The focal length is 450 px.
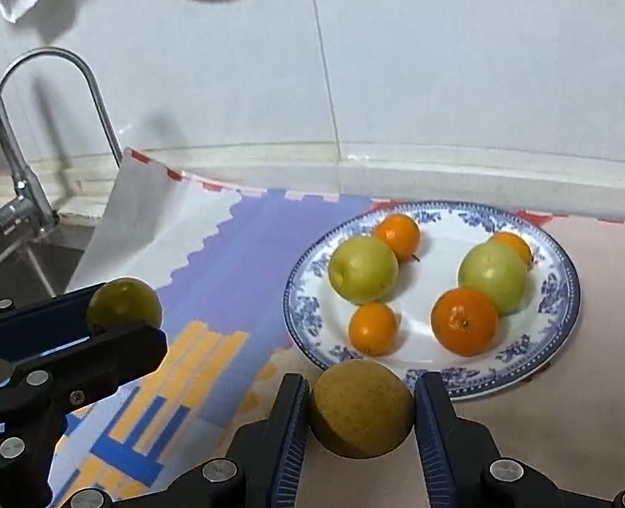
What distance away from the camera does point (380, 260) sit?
1.007ft

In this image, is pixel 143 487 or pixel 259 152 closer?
pixel 143 487

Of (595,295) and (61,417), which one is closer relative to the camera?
(61,417)

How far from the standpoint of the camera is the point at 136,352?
13.6 centimetres

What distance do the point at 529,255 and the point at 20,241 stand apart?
70.9 centimetres

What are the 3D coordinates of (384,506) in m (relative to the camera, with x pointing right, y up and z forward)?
(0.034, -0.129, 0.201)

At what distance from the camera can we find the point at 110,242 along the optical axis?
1.486ft

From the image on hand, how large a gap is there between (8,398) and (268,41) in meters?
0.40

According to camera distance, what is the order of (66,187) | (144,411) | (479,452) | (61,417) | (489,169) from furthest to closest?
(66,187), (489,169), (144,411), (61,417), (479,452)

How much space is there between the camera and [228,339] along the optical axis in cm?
33.0

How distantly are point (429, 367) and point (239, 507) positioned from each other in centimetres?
21.1

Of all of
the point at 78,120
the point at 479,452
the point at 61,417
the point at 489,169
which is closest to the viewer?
the point at 479,452

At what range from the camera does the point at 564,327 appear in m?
0.25

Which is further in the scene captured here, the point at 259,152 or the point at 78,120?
the point at 78,120

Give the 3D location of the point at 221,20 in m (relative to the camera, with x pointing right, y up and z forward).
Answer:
(-0.097, 0.237, 0.408)

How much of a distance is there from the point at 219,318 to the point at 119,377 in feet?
0.74

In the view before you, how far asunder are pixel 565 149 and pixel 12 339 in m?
0.41

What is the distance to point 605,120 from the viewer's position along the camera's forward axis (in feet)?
1.01

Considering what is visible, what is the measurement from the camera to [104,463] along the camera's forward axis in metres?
0.25

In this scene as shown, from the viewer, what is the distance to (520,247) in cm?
30.3

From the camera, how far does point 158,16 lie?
43.5 cm

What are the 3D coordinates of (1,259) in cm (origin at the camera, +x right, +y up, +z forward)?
(-49.7, -0.5, 59.1)

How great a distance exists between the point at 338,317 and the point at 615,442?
20.4 centimetres
